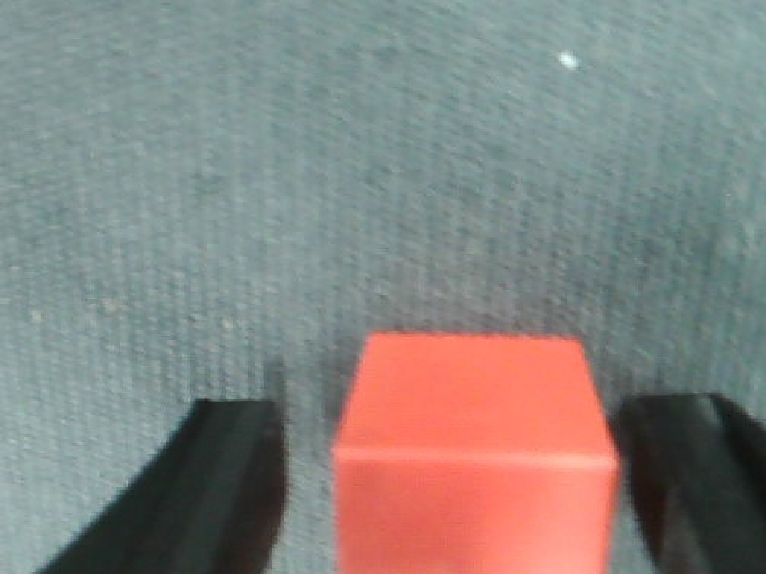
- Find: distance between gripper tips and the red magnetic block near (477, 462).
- about 1.3 in
